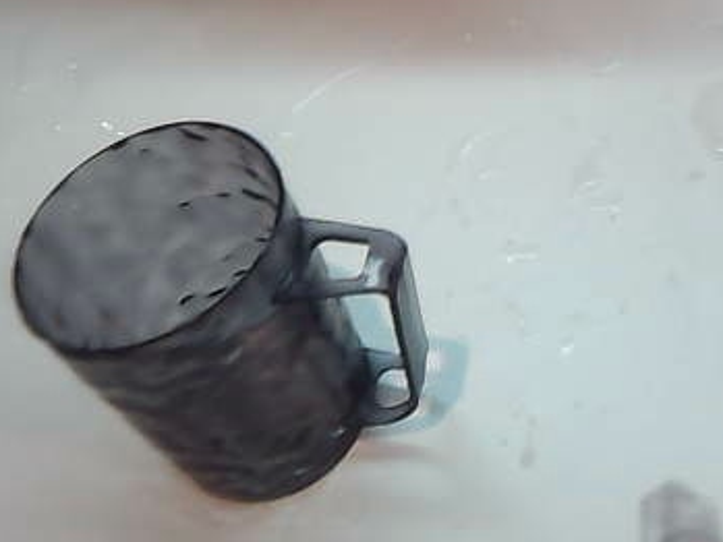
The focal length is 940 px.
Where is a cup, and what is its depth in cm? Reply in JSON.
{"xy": [191, 321], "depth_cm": 22.6}
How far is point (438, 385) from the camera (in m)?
0.31
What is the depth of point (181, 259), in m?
0.30
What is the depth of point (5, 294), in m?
0.39
